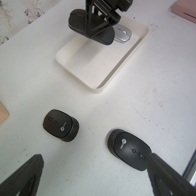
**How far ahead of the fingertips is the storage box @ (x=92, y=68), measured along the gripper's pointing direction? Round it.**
30 centimeters

